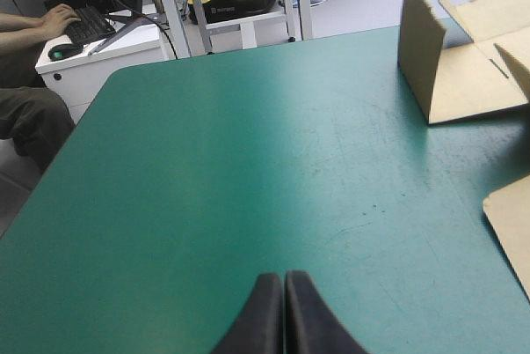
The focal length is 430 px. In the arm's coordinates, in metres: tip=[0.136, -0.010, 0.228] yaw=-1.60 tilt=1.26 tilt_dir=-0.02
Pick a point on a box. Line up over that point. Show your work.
Box: at (452, 75)
Going straight down, the gripper lands: below the image
Error right in the image: about 0.189 m
Error up in the image: about 0.379 m
Image right, in the arm's axes = (cos(yaw), sin(yaw)) = (cos(-1.60), sin(-1.60)) = (-0.029, -1.000)
Image up, in the arm's axes = (-sin(yaw), cos(yaw)) = (1.000, -0.029)
Move = error right * image right + error up * image up = 0.189 * (-0.029, -1.000) + 0.379 * (1.000, -0.029) = (0.374, -0.200) m
Goal = tip + move = (0.136, -0.010) + (0.374, -0.200) = (0.510, -0.210) m
Length of the move = sqrt(0.374^2 + (-0.200)^2) = 0.424 m
Already lined up (within 0.02 m)? 0.424 >= 0.02, so no
